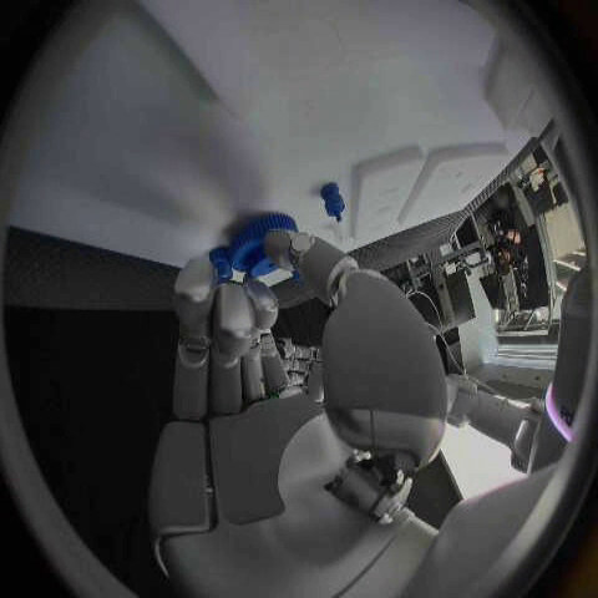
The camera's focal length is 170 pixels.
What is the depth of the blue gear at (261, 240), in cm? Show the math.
Physical size ≈ 5.0 cm
Endpoints: (245, 271), (276, 213)
Size in the image = √((276 − 245)² + (271 − 213)²) = 66 px
Distance = focal length × physical size / size in the image = 170 × 5.0 / 66 = 12.9 cm
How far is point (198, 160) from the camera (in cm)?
6.0
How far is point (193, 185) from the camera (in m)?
0.070
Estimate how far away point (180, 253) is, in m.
0.118
